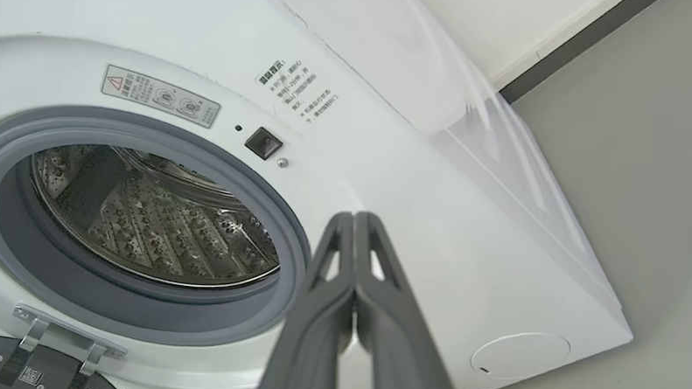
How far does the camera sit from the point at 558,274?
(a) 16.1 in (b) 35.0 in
(a) 16.1 in

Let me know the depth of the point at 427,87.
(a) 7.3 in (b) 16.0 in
(b) 16.0 in

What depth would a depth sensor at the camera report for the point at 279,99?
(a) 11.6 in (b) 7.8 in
(a) 11.6 in

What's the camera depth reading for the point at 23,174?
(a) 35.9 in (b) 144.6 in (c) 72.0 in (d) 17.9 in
(d) 17.9 in

